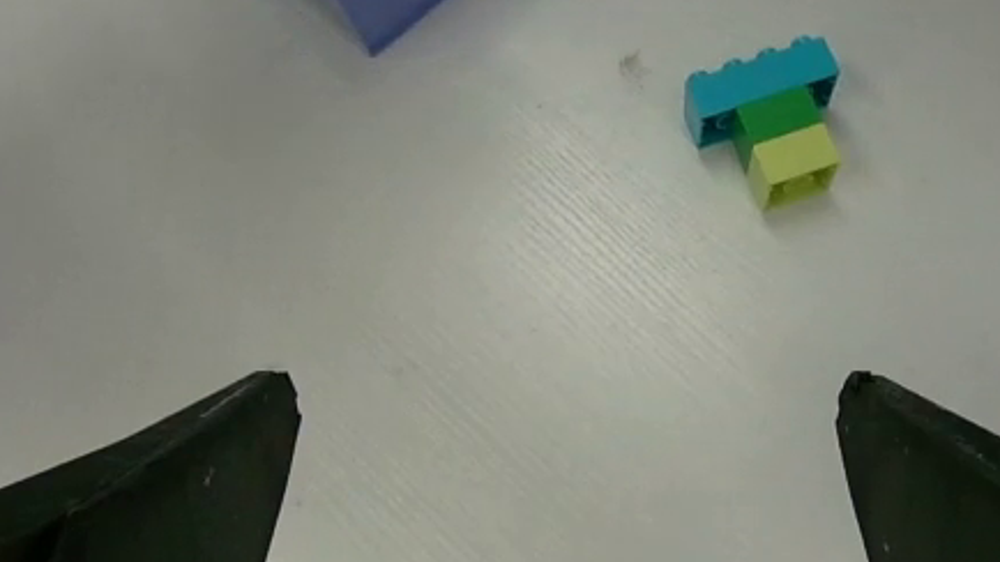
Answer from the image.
With image rows numbered from the top starting at zero, is the row number of the teal lego @ <807, 63> larger than that of the yellow-green lego @ <791, 166>?
no
If you rotated this photo by 180 degrees, would the teal lego @ <807, 63> be the higher of the two, compared with the yellow-green lego @ <791, 166>?
no
